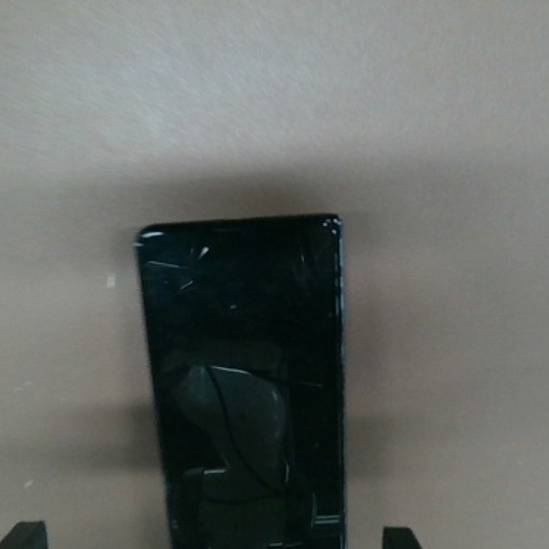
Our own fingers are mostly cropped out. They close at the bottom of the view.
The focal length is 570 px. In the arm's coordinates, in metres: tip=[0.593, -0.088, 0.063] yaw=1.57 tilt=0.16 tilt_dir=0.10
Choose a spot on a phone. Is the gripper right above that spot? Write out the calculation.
Phone: pixel (244, 402)
Spot straight below the gripper: (224, 468)
Error right in the picture ~ 0.008 m
Error up in the picture ~ 0.025 m
Picture right, in the arm's axes = (cos(yaw), sin(yaw)) = (cos(1.57), sin(1.57)) = (0.001, 1.000)
Picture up, in the arm's axes = (-sin(yaw), cos(yaw)) = (-1.000, 0.001)
Move = error right * picture right + error up * picture up = 0.008 * (0.001, 1.000) + 0.025 * (-1.000, 0.001) = (-0.025, 0.008) m
New position = tip + move = (0.593, -0.088) + (-0.025, 0.008) = (0.568, -0.080) m
Distance to move = sqrt((-0.025)**2 + 0.008**2) = 0.026 m
Lined up (within 0.02 m)? 0.026 >= 0.02, so no
